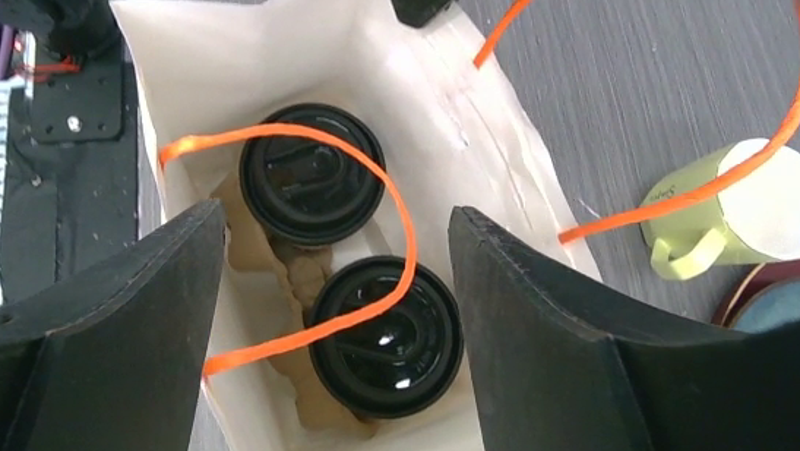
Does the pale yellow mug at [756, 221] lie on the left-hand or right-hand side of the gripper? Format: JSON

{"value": "right"}

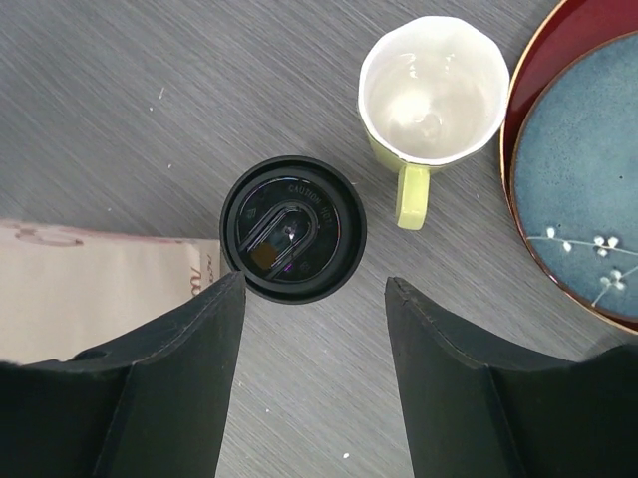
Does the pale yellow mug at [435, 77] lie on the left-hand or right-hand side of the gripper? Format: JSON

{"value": "right"}

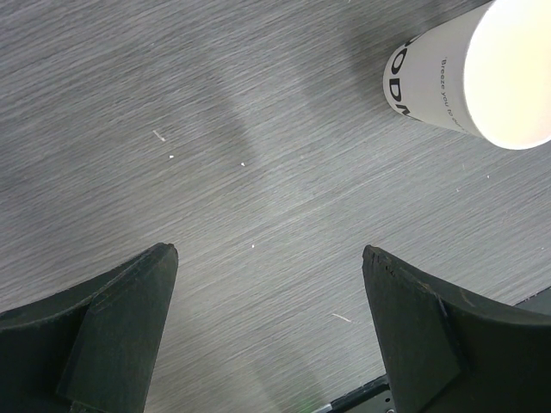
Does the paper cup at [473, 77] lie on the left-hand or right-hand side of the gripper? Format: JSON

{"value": "right"}

